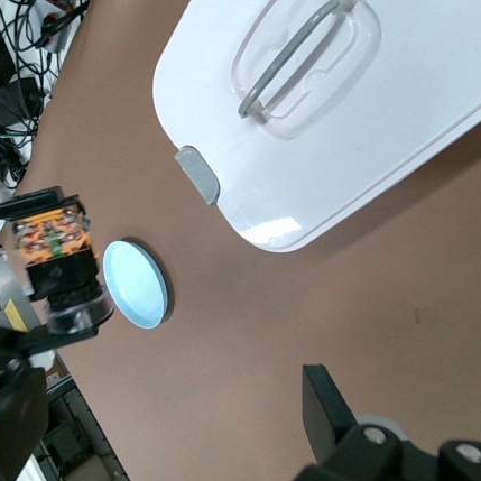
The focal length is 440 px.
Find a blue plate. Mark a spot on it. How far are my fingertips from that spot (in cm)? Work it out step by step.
Where the fingertips would meet: at (174, 373), depth ≈ 16.4 cm
Blue plate: at (131, 273), depth ≈ 87.0 cm
Ahead = object depth - fingertip depth = 87.0 - 16.4 = 70.6 cm
Right of the fingertips ≈ -13.2 cm
Down from the fingertips ≈ 5.5 cm
Straight-line distance = sqrt(ahead^2 + right^2 + down^2) = sqrt(70.6^2 + (-13.2)^2 + 5.5^2) = 72.0 cm
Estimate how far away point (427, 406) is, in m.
0.52
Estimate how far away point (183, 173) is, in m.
0.69
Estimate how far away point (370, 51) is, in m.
0.30
